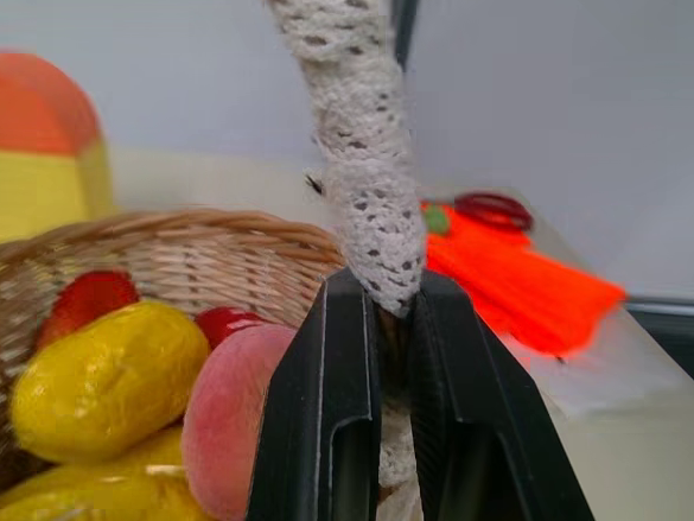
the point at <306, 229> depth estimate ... 9.2 in
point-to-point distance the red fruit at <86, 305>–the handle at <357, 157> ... 6.9 in
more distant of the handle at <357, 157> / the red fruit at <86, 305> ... The red fruit
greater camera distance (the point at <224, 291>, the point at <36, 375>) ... The point at <224, 291>
